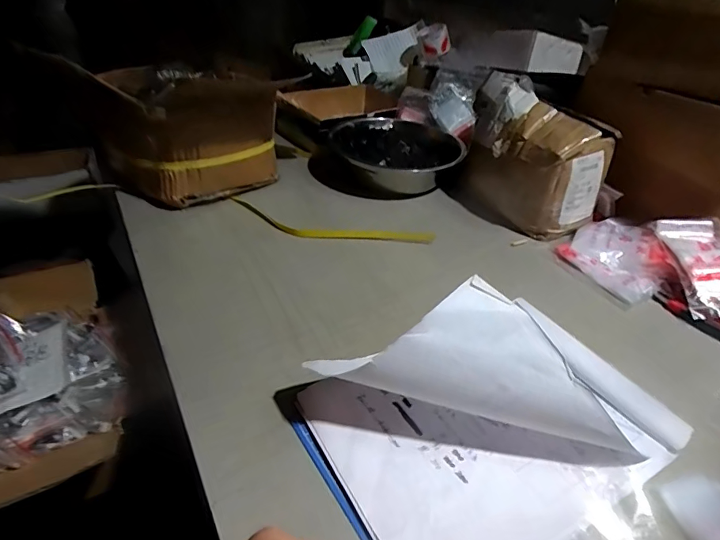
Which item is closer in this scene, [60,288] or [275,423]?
[275,423]

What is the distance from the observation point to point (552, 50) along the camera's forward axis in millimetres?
888

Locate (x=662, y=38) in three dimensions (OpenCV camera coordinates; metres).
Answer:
(0.411, -0.315, 0.614)

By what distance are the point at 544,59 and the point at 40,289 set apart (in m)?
0.99

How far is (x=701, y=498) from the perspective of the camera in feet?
1.21

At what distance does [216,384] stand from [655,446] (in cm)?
41.2

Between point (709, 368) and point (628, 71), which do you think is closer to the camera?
point (709, 368)

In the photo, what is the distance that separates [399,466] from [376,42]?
3.798 feet

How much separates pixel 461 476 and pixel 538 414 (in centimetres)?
8.4

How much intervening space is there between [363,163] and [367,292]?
247 mm

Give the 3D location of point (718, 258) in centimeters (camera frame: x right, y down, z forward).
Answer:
(46.3, -1.4, 58.2)

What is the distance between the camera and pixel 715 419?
0.44 metres

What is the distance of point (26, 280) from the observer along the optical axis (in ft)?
2.37

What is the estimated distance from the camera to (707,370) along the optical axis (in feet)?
1.63

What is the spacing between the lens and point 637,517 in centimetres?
35.9

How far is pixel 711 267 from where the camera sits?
0.57 m

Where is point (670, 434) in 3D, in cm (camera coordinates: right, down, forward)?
(28.8, 15.2, 41.7)

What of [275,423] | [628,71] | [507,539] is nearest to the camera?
[507,539]

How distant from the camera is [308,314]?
0.52m

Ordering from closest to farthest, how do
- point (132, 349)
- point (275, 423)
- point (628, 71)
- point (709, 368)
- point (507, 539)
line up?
point (507, 539), point (275, 423), point (709, 368), point (132, 349), point (628, 71)

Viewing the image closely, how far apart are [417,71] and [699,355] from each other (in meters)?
0.83

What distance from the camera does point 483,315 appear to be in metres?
0.34

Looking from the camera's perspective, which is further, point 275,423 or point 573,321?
point 573,321
